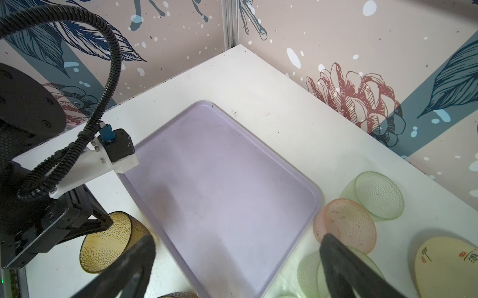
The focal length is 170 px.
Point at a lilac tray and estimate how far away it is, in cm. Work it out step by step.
Pixel: (228, 204)
Endpoints: (137, 144), (284, 261)
Size in pixels = √((284 − 137)² + (261 − 144)²) = 188 px
True size ≈ 38.8 cm
Depth = focal length × true size / size in pixels = 170 × 38.8 / 188 = 35.1 cm
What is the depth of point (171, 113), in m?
0.46
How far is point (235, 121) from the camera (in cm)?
43.6
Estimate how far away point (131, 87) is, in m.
0.54
